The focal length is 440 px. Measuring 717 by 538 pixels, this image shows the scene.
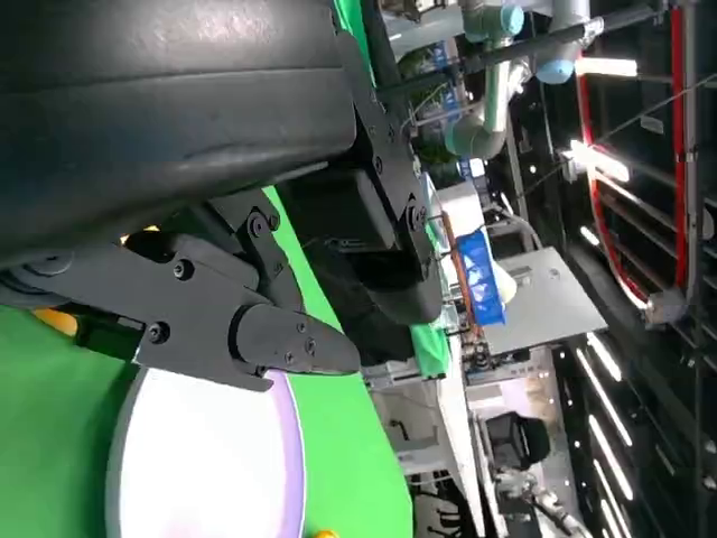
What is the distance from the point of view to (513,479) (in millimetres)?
2735

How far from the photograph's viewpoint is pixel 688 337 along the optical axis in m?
4.022

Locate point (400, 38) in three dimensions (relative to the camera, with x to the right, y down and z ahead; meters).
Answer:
(0.130, -0.847, 1.597)

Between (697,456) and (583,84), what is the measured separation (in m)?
3.863

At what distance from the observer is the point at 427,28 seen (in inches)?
60.17

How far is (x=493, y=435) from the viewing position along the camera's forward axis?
3206 mm

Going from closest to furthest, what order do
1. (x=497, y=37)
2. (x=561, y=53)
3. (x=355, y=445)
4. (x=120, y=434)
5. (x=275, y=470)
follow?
(x=120, y=434) < (x=275, y=470) < (x=355, y=445) < (x=497, y=37) < (x=561, y=53)

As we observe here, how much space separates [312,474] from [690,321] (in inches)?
189.75

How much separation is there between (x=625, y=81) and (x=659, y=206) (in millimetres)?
1329

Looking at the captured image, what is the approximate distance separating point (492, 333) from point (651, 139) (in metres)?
4.120

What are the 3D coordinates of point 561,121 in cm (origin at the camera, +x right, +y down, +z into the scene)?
(241.6, -183.4, 537.5)

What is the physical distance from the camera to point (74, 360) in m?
0.216

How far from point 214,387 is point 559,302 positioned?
133.4 centimetres

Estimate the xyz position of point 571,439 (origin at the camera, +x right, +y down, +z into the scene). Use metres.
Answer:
(2.357, 1.935, 4.981)

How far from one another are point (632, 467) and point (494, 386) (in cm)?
176.4

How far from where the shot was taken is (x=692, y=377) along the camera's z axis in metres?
4.128

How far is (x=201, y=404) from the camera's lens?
0.968 ft

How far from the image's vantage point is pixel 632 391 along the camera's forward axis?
487.0 centimetres

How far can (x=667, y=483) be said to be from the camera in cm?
455.9

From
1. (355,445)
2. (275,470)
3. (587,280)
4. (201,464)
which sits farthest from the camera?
(587,280)

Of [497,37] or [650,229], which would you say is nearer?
[497,37]

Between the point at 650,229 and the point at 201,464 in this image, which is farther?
the point at 650,229

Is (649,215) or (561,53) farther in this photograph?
(649,215)
